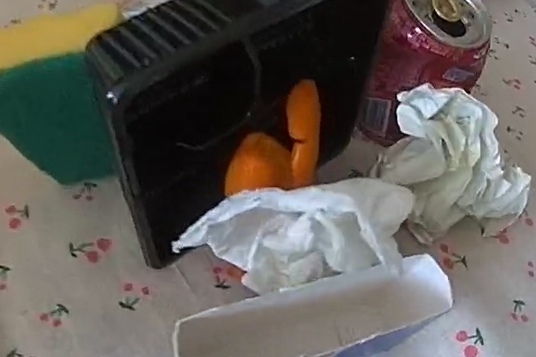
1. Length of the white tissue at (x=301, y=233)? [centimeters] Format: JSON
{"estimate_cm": 6.1}
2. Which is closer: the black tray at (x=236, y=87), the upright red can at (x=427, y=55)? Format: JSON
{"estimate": "black tray"}
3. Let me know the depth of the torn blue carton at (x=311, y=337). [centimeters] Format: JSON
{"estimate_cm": 14.8}
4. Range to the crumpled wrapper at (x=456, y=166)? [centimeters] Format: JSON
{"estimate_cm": 19.6}
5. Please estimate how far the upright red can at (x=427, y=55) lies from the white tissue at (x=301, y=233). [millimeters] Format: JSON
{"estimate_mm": 121}
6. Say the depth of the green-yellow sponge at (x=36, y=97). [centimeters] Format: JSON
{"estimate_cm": 16.7}
